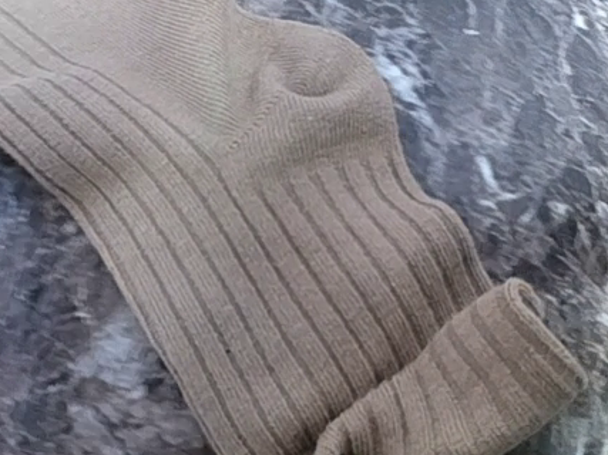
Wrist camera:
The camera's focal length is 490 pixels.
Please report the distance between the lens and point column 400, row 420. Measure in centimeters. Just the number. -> 9.1
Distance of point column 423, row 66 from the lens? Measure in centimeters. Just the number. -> 13.9
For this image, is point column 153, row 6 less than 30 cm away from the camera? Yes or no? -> yes
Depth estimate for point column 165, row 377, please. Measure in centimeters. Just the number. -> 10.3
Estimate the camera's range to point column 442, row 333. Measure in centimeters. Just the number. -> 9.3
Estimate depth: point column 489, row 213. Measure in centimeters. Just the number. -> 12.7
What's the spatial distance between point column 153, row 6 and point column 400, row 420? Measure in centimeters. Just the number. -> 12.7
